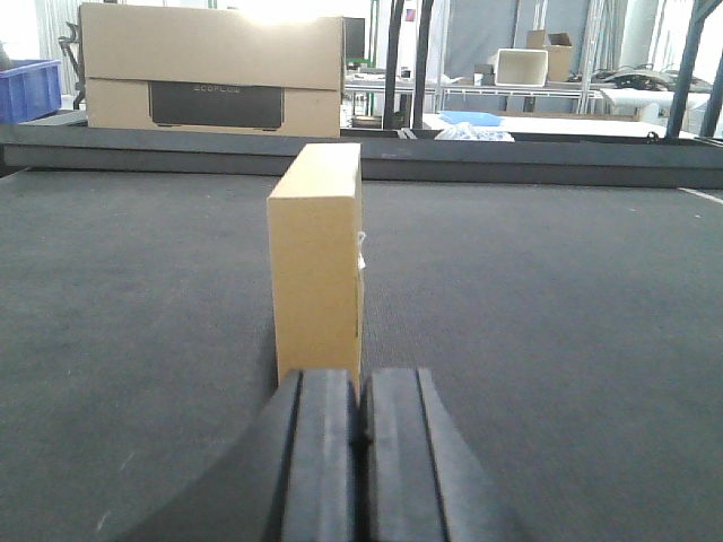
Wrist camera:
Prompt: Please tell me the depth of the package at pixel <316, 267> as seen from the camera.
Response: 32.7 centimetres

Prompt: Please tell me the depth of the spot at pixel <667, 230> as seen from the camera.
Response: 81.2 centimetres

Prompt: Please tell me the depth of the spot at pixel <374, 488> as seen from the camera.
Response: 8.1 centimetres

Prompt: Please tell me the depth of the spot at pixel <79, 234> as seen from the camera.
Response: 69.3 centimetres

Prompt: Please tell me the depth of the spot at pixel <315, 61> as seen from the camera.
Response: 101.3 centimetres

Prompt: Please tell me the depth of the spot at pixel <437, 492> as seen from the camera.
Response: 7.9 centimetres

